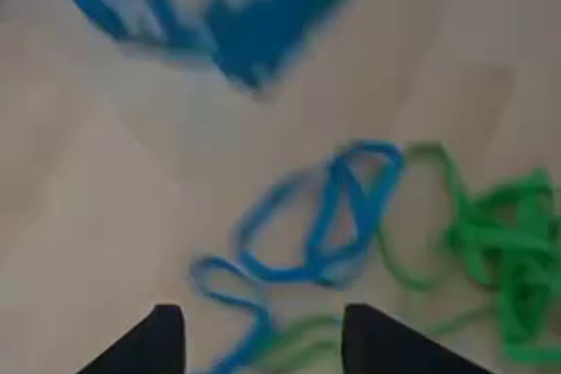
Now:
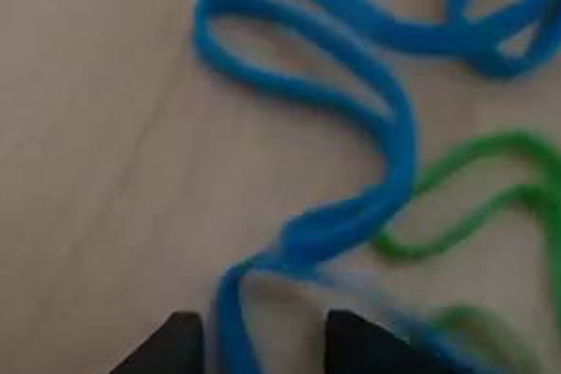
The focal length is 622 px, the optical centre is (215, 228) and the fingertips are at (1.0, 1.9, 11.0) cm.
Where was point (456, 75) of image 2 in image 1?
[308, 287]
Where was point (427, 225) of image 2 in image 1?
[283, 358]
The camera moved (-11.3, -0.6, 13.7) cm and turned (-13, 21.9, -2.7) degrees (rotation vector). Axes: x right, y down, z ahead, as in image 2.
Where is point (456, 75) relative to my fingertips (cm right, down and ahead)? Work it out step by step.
In image 1: (308, 287)
Lens distortion: small
With the camera's turn undone = (308, 287) rotated by (13, -21.9, 2.7) degrees = (66, 142)
Disparity in x = 66 - 456 = -390 px
Pixels from centre = 66 - 215 = -149 px
Depth = (focal length · move right - pixels from centre · move ahead) / disparity = (622 · (-11.3) - (-149) · 13.7) / (-390) = (-7028.6 - (-2041.3)) / (-390) = -4987.3 / (-390) = 12.8 cm
Right of the camera = (x - centre x) · depth / focal length = (456 - 215) · 12.8 / 622 = 5.0 cm
Down from the camera = (y - centre y) · depth / focal length = (75 - 228) · 12.8 / 622 = -3.1 cm
From the fingertips = (right, down, depth) - fingertips = (5.0, -3.1, 12.8) - (1.0, 1.9, 11.0) = (4.0, -5.0, 1.8) cm
Would closing now pinch that exact spot? no
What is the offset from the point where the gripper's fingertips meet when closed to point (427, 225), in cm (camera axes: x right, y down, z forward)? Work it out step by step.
In image 1: (283, 358)
Lens distortion: small
With the camera's turn undone = (283, 358) rotated by (13, -21.9, 2.7) degrees = (38, 213)
Disparity in x = 38 - 427 = -389 px
Pixels from centre = 38 - 215 = -177 px
Depth = (focal length · move right - pixels from centre · move ahead) / disparity = (622 · (-11.3) - (-177) · 13.7) / (-389) = (-7028.6 - (-2424.9)) / (-389) = -4603.7 / (-389) = 11.8 cm
Right of the camera = (x - centre x) · depth / focal length = (427 - 215) · 11.8 / 622 = 4.0 cm
Down from the camera = (y - centre y) · depth / focal length = (225 - 228) · 11.8 / 622 = -0.1 cm
From the fingertips = (right, down, depth) - fingertips = (4.0, -0.1, 11.8) - (1.0, 1.9, 11.0) = (3.0, -2.0, 0.8) cm
Would closing now pinch that exact spot? no
